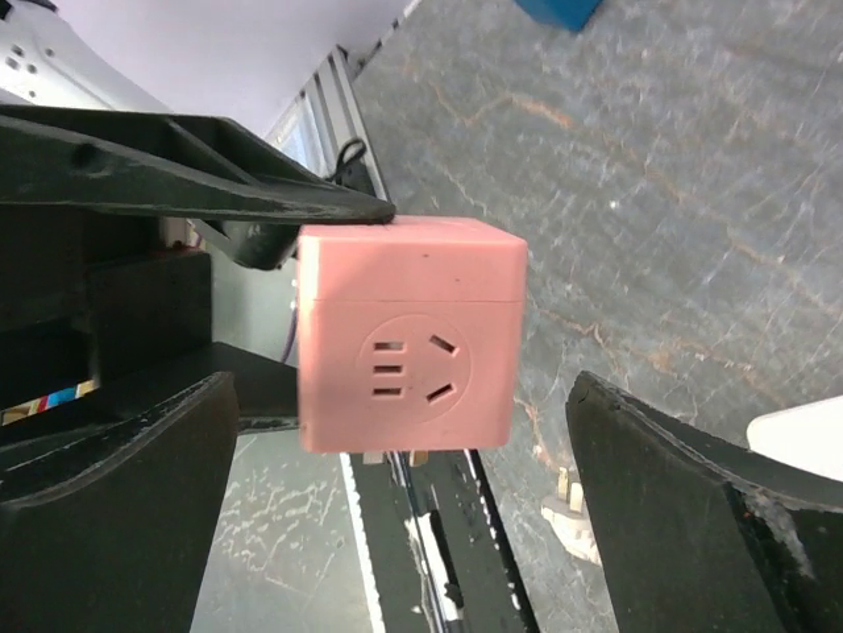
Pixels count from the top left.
Question: How far from the tips of my gripper is the pink cube socket adapter in cm?
Answer: 2.4

Question: does the gripper need to shift left to line up with the white power strip
Yes or no?
Answer: no

